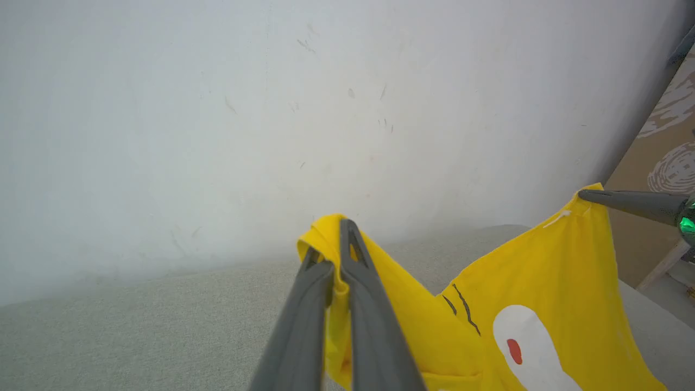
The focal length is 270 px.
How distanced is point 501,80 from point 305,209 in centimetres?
48.2

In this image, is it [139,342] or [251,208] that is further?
[251,208]

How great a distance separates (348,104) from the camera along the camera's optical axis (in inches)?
18.54

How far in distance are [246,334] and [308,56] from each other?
0.391 m

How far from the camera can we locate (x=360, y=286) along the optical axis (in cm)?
7.2

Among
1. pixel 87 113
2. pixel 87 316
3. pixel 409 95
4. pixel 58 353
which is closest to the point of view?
pixel 58 353

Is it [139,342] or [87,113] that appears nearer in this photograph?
[139,342]

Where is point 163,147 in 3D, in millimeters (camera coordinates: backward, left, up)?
(-411, 279, 63)

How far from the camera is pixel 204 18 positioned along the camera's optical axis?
35.2 cm

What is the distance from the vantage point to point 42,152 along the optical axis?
36.2cm

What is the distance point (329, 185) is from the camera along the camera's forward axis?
1.758 ft

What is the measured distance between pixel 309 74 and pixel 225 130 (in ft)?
0.529

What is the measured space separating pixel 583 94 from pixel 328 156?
0.649 m

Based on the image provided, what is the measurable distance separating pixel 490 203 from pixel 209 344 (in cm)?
69.3

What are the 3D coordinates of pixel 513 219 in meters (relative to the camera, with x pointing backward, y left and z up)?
(-0.772, -0.487, -0.092)

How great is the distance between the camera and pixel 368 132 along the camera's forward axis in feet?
1.664

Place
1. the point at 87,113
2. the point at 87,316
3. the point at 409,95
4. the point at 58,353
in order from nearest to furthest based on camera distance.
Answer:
the point at 58,353 → the point at 87,316 → the point at 87,113 → the point at 409,95

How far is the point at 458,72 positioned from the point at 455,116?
8.5 centimetres

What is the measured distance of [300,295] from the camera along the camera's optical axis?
0.071 meters

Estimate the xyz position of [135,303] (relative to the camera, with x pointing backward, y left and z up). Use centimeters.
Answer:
(-32.5, 25.9, -14.3)

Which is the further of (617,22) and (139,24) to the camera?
(617,22)

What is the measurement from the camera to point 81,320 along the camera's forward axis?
0.974 ft

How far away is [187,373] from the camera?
0.850ft
